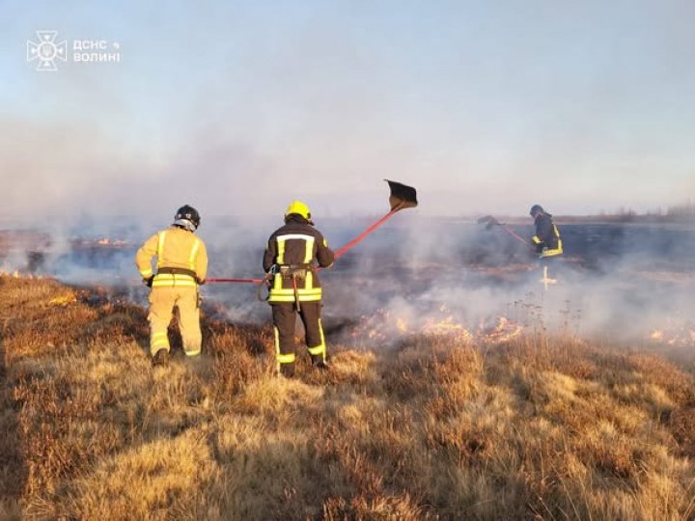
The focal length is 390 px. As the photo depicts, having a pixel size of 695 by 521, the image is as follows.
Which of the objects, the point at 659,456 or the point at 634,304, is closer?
the point at 659,456

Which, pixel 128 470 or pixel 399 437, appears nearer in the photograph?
pixel 128 470

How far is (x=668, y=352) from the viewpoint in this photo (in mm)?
9148

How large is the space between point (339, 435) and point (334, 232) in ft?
146

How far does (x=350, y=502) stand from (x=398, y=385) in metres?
2.49

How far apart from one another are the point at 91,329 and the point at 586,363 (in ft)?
26.7

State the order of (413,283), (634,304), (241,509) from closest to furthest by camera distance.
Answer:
(241,509) → (634,304) → (413,283)

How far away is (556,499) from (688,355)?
8974mm

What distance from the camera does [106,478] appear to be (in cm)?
255

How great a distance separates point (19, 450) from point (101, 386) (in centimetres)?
151

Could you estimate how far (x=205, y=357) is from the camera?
5.65 m

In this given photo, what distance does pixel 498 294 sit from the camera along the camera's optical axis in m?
14.8

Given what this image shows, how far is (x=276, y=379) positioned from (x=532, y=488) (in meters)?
2.87

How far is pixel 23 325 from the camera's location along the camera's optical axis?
723cm

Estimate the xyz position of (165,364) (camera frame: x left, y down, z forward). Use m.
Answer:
(2.41, 1.37, 5.12)

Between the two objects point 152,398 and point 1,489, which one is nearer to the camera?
point 1,489

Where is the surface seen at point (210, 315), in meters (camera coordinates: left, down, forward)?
(4.18, 1.67, 11.84)

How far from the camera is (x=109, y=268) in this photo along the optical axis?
2378cm

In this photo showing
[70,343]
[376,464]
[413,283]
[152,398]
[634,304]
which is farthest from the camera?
[413,283]

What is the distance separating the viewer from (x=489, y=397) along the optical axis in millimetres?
4254

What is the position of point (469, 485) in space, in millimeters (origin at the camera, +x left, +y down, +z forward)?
(-834, 1539, 2639)

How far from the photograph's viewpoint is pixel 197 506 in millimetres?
2391

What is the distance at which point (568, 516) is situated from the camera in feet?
7.33
